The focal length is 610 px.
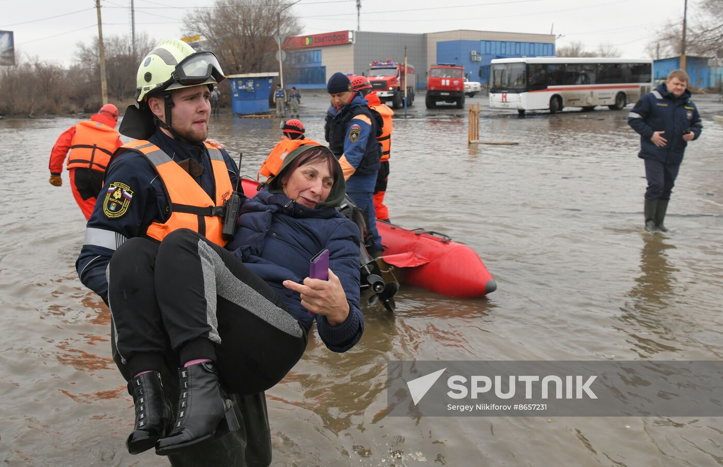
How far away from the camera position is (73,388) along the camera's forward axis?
4234 millimetres

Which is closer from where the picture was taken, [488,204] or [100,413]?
[100,413]

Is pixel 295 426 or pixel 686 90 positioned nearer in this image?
pixel 295 426

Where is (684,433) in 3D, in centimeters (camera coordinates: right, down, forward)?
(188, 117, 358)

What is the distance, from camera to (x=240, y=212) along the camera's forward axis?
253cm

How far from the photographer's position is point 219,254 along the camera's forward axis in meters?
2.02

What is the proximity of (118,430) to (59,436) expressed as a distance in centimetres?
32

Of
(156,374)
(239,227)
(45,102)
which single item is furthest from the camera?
(45,102)

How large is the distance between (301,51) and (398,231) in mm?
70227

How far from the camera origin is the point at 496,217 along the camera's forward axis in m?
9.32

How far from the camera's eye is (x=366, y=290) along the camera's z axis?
6.11 metres

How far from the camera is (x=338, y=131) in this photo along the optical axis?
259 inches

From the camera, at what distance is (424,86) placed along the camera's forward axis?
77.2 meters

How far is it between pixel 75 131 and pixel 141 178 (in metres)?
5.19

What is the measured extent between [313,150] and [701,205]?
9225 millimetres

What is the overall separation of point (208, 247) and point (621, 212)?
8.78m

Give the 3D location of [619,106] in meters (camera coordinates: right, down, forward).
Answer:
(14.46, -7.10, 34.44)

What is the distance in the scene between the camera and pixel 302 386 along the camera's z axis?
14.0 ft

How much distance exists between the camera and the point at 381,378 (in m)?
4.39

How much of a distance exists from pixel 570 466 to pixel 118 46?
60.3 metres

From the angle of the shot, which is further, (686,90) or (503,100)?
(503,100)

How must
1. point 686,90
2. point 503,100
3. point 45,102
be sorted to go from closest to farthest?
point 686,90 → point 503,100 → point 45,102

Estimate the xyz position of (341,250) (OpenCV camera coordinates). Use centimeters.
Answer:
(-8, 6, 234)
